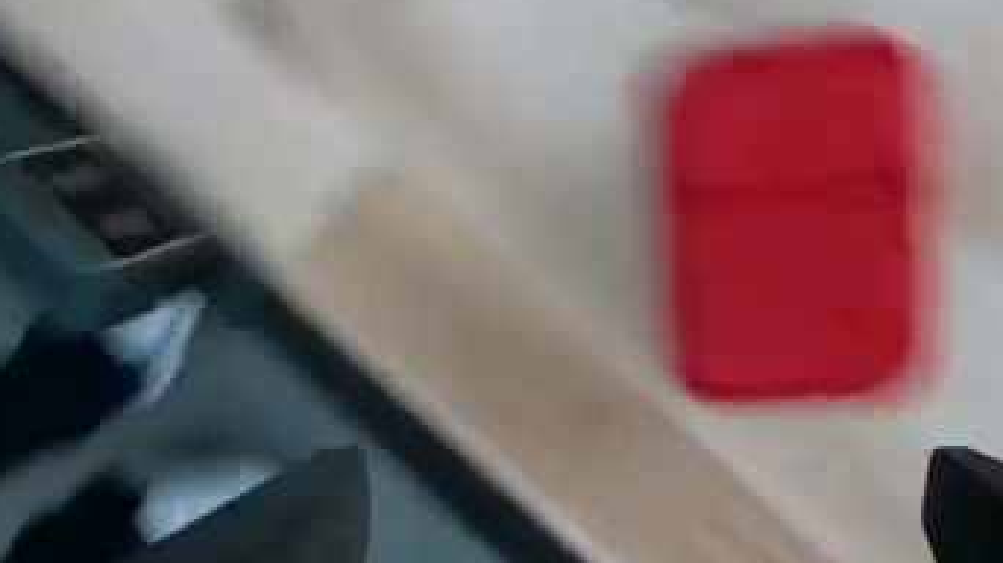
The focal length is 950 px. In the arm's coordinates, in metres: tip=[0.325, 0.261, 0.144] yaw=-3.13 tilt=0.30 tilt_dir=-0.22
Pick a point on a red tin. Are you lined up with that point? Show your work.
Red tin: pixel (799, 218)
Going straight down, the gripper lands at: (732, 323)
Gap right in the image ~ 0.010 m
Gap up in the image ~ 0.020 m
Image right, in the arm's axes = (cos(yaw), sin(yaw)) = (cos(-3.13), sin(-3.13)) = (-1.000, -0.012)
Image up, in the arm's axes = (-sin(yaw), cos(yaw)) = (0.012, -1.000)
Move = gap right * image right + gap up * image up = 0.010 * (-1.000, -0.012) + 0.020 * (0.012, -1.000) = (-0.010, -0.020) m
Target = tip + move = (0.325, 0.261) + (-0.010, -0.020) = (0.315, 0.241) m
Distance to move = sqrt((-0.010)**2 + (-0.020)**2) = 0.022 m
Lined up (within 0.02 m)? 0.022 >= 0.02, so no
